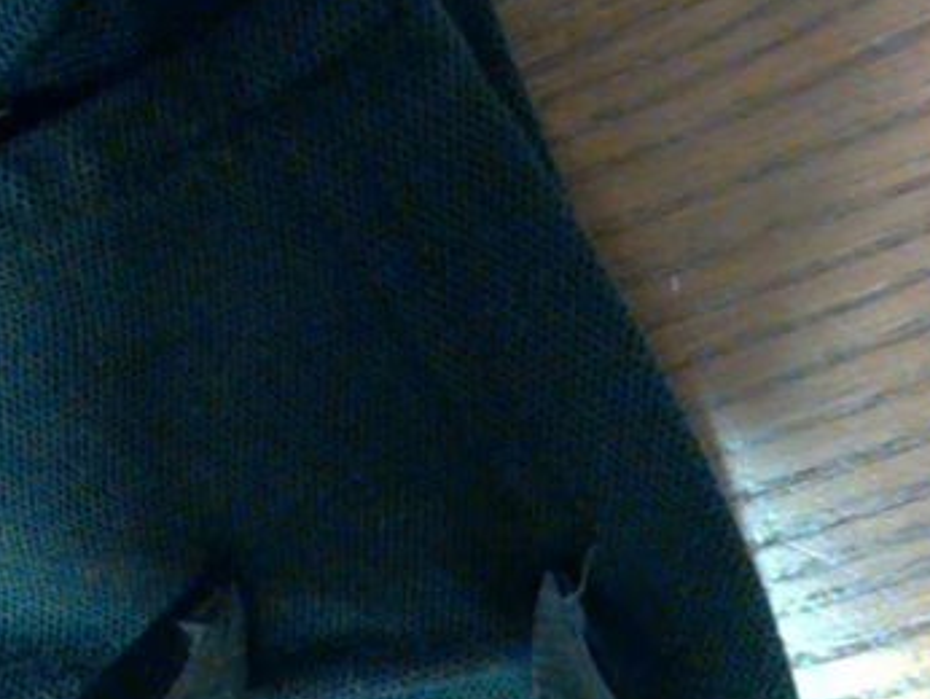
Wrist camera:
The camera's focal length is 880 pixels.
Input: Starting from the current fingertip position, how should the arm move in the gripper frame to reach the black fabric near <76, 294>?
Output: Left by 3.2 centimeters, up by 3.7 centimeters, forward by 0.9 centimeters
